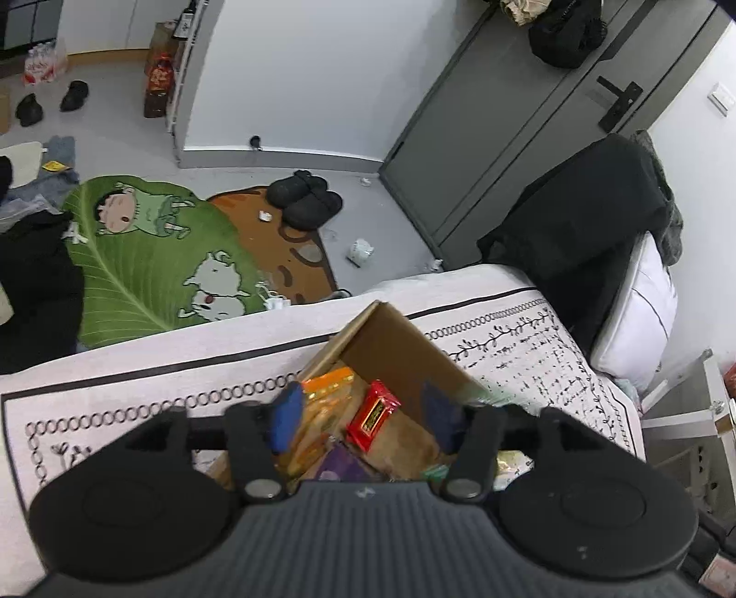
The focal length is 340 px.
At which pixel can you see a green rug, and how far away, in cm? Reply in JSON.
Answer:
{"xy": [152, 258], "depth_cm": 75.8}

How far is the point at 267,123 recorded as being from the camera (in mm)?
1039

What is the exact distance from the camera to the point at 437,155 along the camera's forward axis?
4.153 feet

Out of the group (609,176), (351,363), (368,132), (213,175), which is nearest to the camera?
(351,363)

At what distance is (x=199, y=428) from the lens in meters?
0.083

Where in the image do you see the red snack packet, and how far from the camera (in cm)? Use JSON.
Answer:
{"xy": [374, 415], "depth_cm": 28.5}

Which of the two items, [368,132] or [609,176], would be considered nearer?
[609,176]

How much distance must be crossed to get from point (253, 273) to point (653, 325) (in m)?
0.974

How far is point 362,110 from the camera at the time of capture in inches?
46.05

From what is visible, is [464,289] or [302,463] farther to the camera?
[464,289]

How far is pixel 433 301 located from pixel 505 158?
2.944ft

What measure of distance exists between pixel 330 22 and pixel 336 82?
243 millimetres

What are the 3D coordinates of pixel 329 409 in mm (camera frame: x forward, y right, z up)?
(207, -22, -65)

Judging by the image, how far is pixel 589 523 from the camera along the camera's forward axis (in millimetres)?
42

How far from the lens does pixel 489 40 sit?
94.3cm

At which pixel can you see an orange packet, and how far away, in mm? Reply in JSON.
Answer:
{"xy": [329, 382], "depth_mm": 210}

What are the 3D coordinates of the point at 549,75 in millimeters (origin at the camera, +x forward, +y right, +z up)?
(823, 619, 767)

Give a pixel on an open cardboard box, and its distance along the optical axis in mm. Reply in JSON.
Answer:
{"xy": [396, 341], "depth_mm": 282}

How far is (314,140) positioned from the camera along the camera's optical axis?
120.2 centimetres

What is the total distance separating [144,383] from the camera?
0.226m

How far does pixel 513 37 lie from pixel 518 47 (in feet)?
0.189
